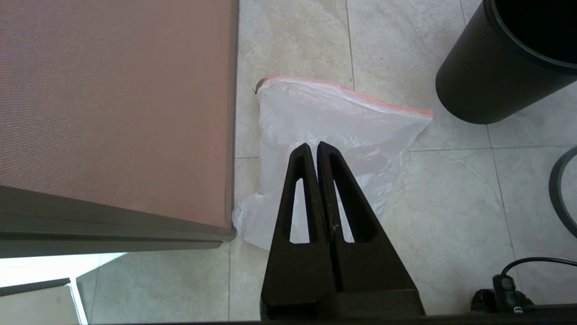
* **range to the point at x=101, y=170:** 0.245 m.
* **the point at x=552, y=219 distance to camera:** 0.639 m.
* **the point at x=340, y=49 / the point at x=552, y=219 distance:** 0.626 m.
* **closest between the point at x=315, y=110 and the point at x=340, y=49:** The point at x=315, y=110.
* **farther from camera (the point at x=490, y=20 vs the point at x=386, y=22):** The point at x=386, y=22.
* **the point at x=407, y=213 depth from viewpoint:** 0.663 m.
